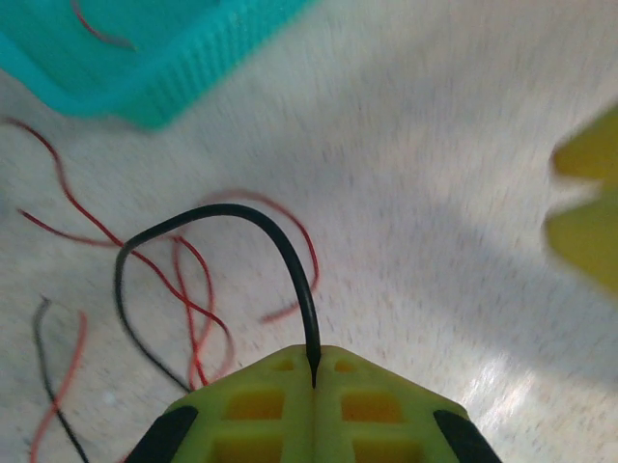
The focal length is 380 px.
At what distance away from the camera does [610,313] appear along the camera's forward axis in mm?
291

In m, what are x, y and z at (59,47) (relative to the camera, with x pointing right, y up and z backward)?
(-0.226, 0.166, -0.336)

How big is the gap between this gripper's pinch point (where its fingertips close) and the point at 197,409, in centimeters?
3.6

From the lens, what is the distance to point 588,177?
0.529 ft

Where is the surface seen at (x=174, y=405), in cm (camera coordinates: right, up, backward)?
(-2.3, -3.0, -6.4)

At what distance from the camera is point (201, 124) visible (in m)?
0.332

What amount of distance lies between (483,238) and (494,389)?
116 millimetres

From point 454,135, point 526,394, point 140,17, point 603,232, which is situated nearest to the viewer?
point 603,232

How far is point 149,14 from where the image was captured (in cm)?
35.7

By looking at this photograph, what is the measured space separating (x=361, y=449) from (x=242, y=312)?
245 mm

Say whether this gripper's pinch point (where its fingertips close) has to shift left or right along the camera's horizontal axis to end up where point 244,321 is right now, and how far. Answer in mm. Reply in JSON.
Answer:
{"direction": "left", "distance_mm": 51}

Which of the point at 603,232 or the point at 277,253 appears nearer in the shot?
the point at 603,232

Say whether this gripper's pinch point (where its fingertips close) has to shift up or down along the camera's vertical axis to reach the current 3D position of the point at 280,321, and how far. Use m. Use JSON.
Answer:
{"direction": "down", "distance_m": 0.036}

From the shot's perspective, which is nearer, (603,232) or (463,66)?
(603,232)

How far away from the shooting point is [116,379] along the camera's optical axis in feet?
0.928

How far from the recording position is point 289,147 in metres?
0.327

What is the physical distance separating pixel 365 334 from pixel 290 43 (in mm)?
270

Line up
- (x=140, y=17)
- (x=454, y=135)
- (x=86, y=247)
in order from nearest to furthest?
1. (x=86, y=247)
2. (x=454, y=135)
3. (x=140, y=17)

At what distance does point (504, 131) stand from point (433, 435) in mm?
335

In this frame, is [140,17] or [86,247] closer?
[86,247]

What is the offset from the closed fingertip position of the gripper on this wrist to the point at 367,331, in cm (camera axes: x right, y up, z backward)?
(4.4, -4.3, -19.7)

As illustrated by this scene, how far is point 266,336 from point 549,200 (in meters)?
0.260

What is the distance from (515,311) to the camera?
292 millimetres

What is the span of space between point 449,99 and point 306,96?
12.9cm

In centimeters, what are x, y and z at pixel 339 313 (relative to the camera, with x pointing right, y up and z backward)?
(2.4, -6.5, -29.3)

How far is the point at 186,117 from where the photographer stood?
0.334 metres

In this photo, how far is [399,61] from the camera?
347 millimetres
